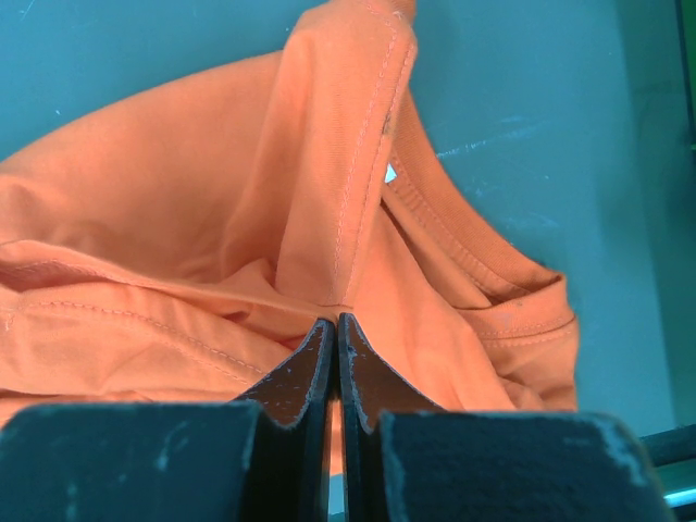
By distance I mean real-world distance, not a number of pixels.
Straight-line distance, point (339, 102) to point (549, 303)? 0.137 m or so.
Quick one: depth of point (339, 102)? Its depth is about 0.151 m.
Depth to point (29, 274), please. That's 0.182 m.
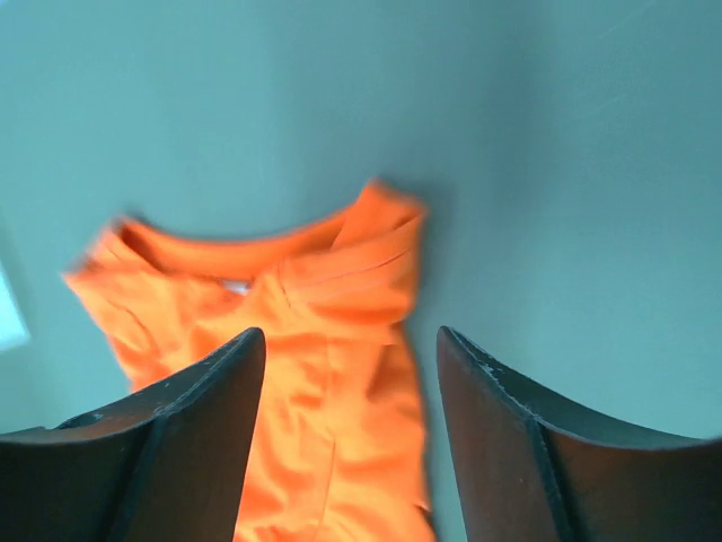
Straight-line distance, point (218, 309) to point (718, 390)? 0.245 m or so.
Quick one: depth of point (218, 309)? Its depth is about 0.263 m.
Depth to point (310, 326), please. That's 0.232 m.
